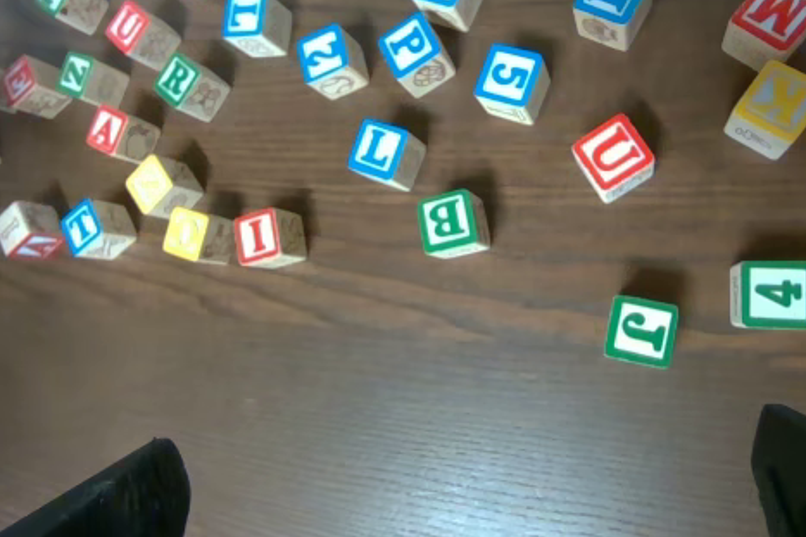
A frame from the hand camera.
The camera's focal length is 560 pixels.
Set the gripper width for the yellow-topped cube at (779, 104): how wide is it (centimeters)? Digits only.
3.0
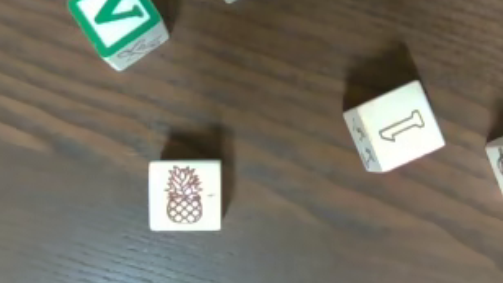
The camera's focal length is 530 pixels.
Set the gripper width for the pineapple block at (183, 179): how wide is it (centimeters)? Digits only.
3.0
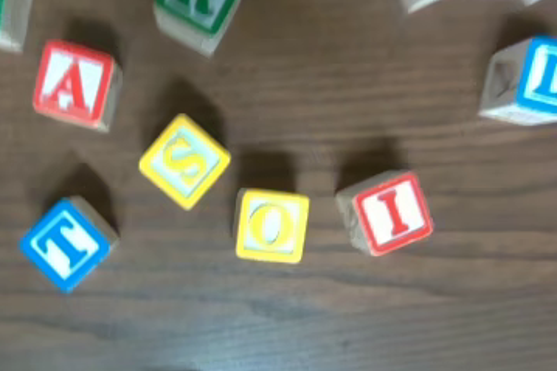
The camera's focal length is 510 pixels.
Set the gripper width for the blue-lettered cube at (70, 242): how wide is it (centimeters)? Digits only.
3.4
